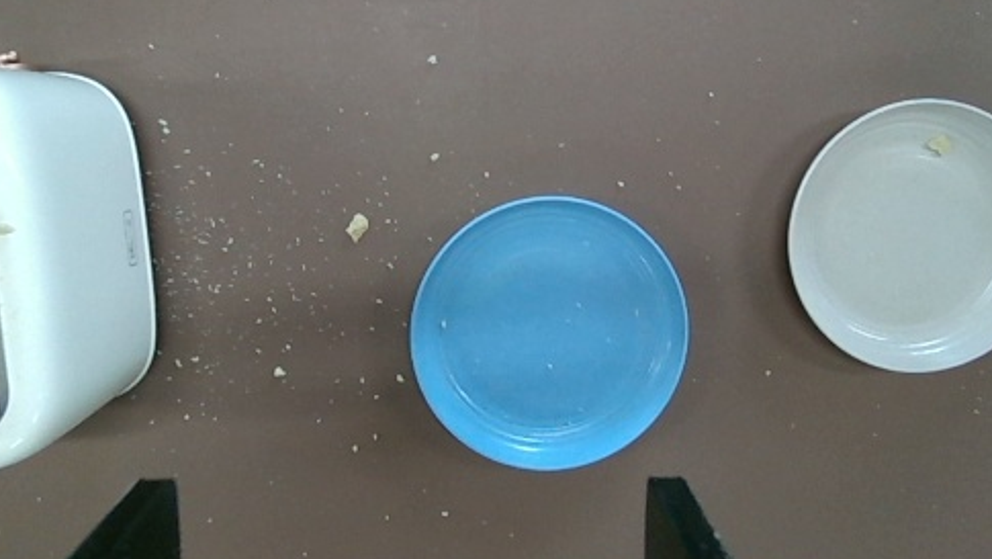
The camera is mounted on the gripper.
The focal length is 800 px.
[request] If I flick the toaster sideways toward whichever left-or-right border of the image is closest, does it go left or right? Answer in JSON.
[reply] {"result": "left"}
[request] Suppose a fan blew on the toaster from the side that faces away from the centre of the picture. Which way would it get pushed, left or right? Answer in JSON.
[reply] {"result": "right"}
